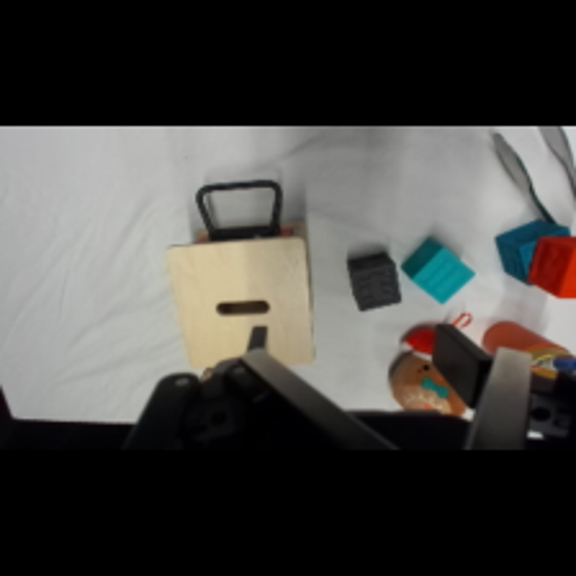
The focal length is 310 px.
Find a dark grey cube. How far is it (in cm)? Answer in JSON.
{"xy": [374, 279], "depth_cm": 40.1}
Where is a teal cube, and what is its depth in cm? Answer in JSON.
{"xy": [438, 268], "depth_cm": 39.3}
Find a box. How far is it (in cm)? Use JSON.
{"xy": [243, 302], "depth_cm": 38.8}
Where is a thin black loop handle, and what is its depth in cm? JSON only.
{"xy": [237, 209], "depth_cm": 42.6}
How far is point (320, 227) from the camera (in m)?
0.430
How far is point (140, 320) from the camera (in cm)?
49.5
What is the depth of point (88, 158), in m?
0.410
